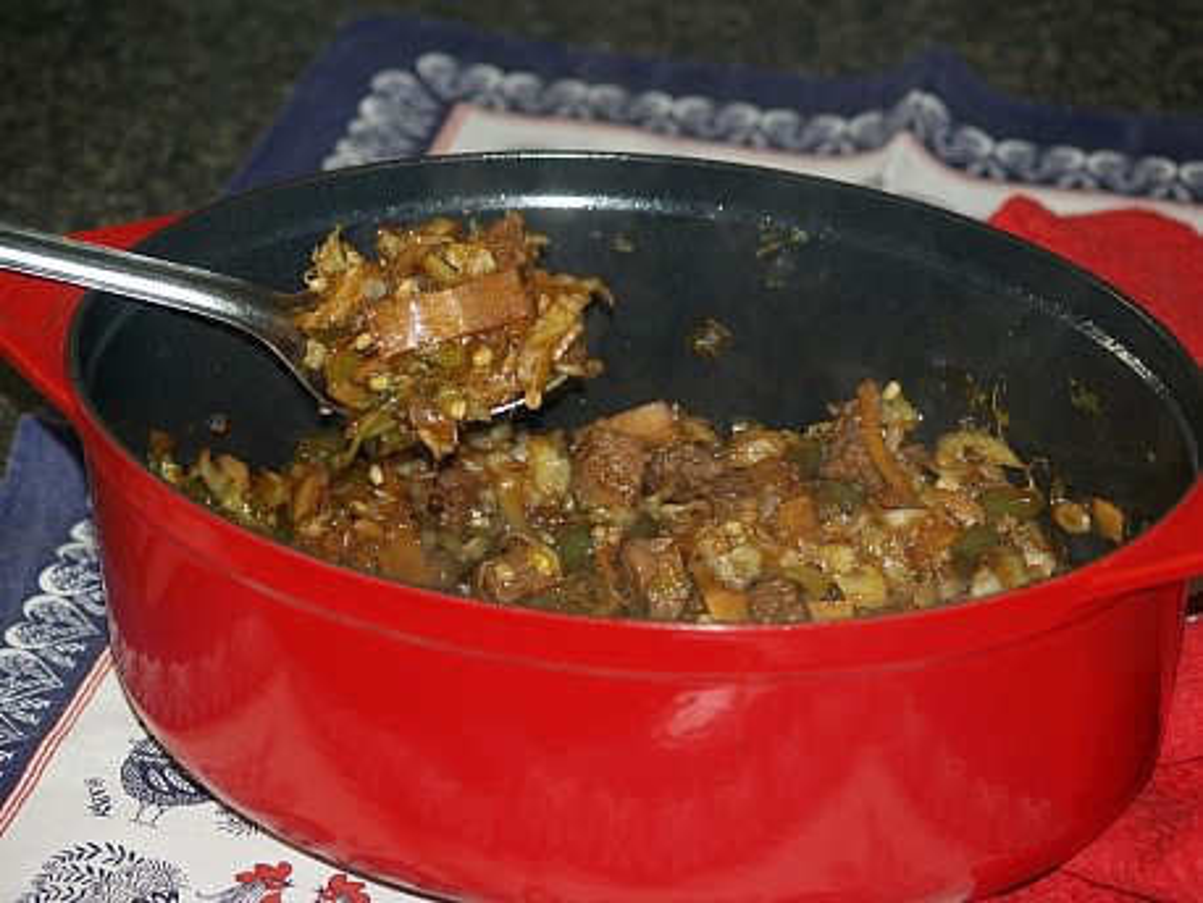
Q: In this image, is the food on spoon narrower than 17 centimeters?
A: yes
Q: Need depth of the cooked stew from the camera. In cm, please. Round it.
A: 82 centimeters
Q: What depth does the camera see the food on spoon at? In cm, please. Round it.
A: 77 centimeters
